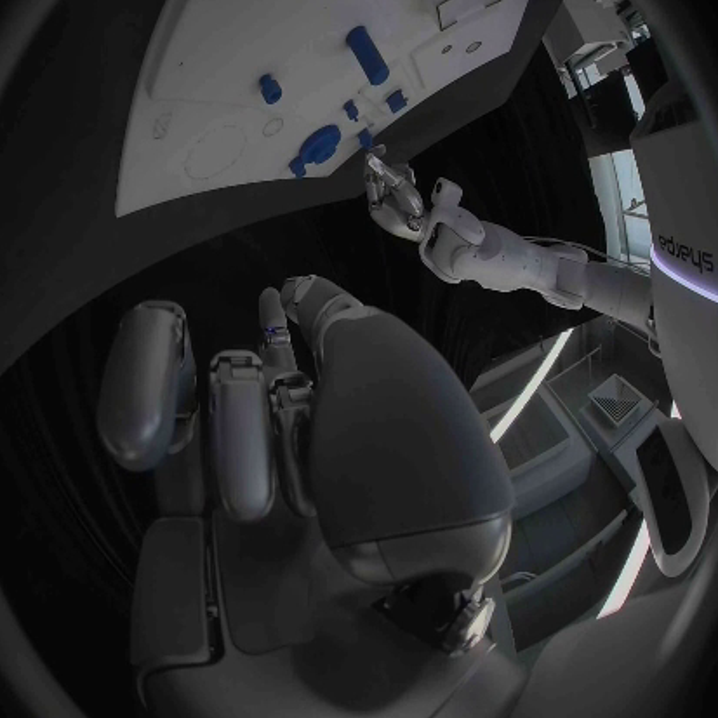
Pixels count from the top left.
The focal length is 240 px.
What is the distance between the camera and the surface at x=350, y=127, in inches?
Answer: approx. 10.5 in
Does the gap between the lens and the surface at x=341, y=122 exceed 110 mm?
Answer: yes
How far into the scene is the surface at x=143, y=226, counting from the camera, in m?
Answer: approx. 0.157 m
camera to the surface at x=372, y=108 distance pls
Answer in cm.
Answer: approx. 24.5 cm
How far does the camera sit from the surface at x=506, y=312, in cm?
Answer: approx. 141.3 cm
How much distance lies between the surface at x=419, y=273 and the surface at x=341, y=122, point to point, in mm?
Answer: approx. 815 mm
